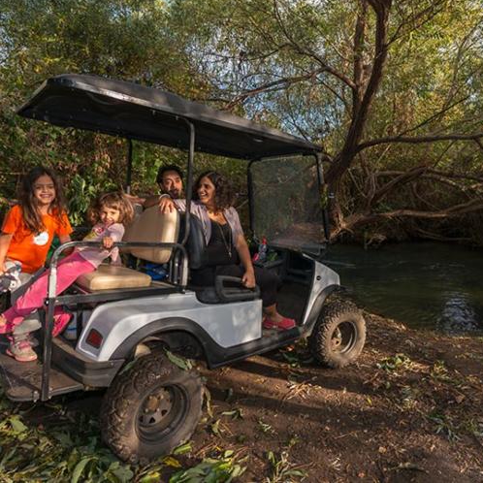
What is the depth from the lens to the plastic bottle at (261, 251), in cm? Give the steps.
Opposite edges: (264, 237), (256, 263)
True span across the line of sight ≈ 24.5 cm
Span in the image = √((264 - 256)² + (263 - 237)²) = 27 px
Focal length ≈ 390 px
Distance = focal length · true span / span in the image = 390 · 24.5 / 27 = 353.9 cm
